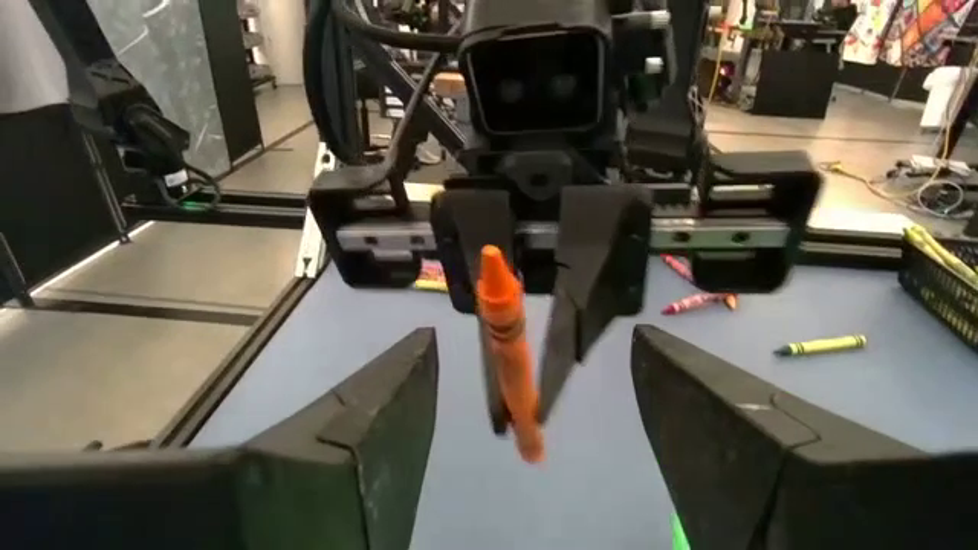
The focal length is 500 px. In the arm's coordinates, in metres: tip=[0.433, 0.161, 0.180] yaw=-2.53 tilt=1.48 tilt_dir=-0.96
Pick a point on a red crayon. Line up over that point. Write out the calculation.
Red crayon: at (680, 306)
Going straight down, the gripper lands: below the picture
Offset right in the picture: about 0.171 m
Offset up in the picture: about 0.316 m
Picture right, in the arm's axes = (cos(yaw), sin(yaw)) = (cos(-2.53), sin(-2.53)) = (-0.819, -0.574)
Picture up, in the arm's axes = (-sin(yaw), cos(yaw)) = (0.574, -0.819)
Move = offset right * picture right + offset up * picture up = 0.171 * (-0.819, -0.574) + 0.316 * (0.574, -0.819) = (0.041, -0.357) m
New position = tip + move = (0.433, 0.161) + (0.041, -0.357) = (0.474, -0.196) m
Distance to move = sqrt(0.041^2 + (-0.357)^2) = 0.359 m
Lined up to begin with (within 0.02 m)? 0.359 >= 0.02, so no
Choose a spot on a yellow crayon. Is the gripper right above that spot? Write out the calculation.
Yellow crayon: at (847, 342)
Going straight down, the gripper lands: below the picture
Offset right in the picture: about 0.301 m
Offset up in the picture: about 0.268 m
Picture right, in the arm's axes = (cos(yaw), sin(yaw)) = (cos(-2.53), sin(-2.53)) = (-0.819, -0.574)
Picture up, in the arm's axes = (-sin(yaw), cos(yaw)) = (0.574, -0.819)
Move = offset right * picture right + offset up * picture up = 0.301 * (-0.819, -0.574) + 0.268 * (0.574, -0.819) = (-0.093, -0.392) m
New position = tip + move = (0.433, 0.161) + (-0.093, -0.392) = (0.340, -0.231) m
Distance to move = sqrt((-0.093)^2 + (-0.392)^2) = 0.403 m
Lined up (within 0.02 m)? 0.403 >= 0.02, so no
